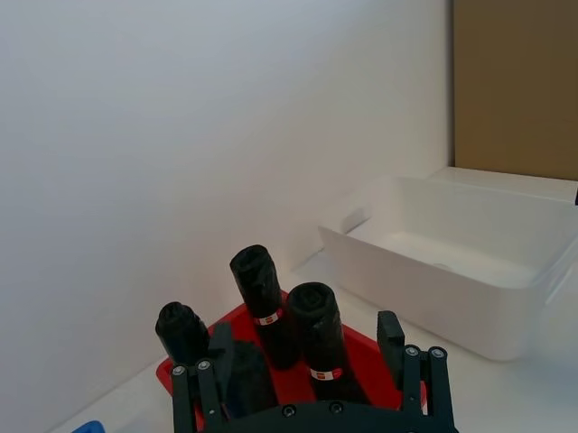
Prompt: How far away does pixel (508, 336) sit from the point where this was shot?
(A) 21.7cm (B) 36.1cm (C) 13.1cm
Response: (B)

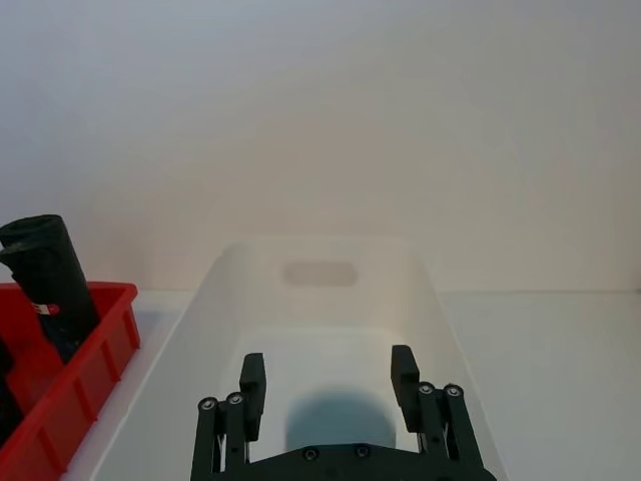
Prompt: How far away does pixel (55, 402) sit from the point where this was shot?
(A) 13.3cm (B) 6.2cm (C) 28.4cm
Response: (C)

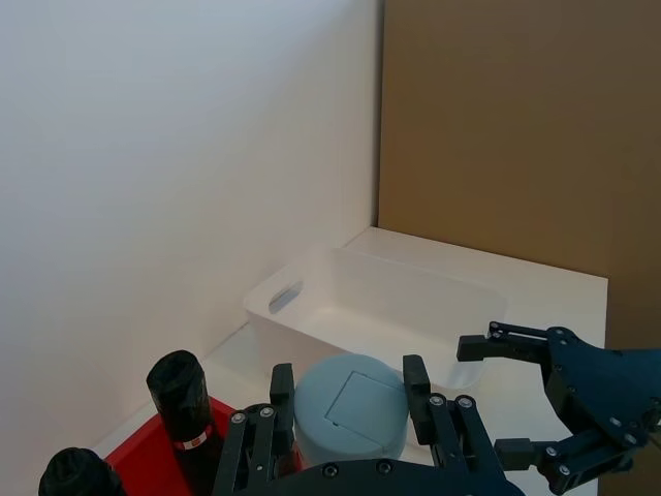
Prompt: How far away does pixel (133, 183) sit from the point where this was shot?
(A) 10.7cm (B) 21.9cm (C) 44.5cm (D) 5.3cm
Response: (C)

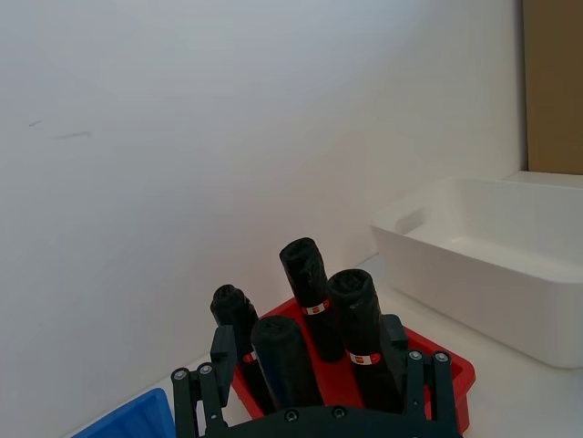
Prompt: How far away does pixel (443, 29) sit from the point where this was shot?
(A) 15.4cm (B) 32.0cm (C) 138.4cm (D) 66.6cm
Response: (D)

